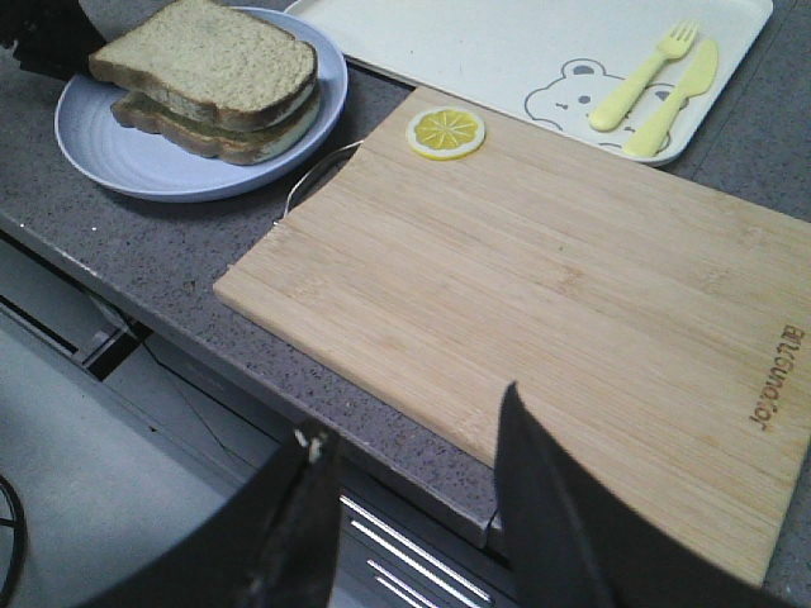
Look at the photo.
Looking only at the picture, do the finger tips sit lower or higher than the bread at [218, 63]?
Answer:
lower
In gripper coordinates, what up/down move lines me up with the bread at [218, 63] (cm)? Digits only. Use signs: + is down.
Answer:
-6.4
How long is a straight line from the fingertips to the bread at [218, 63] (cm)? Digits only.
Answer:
42.4
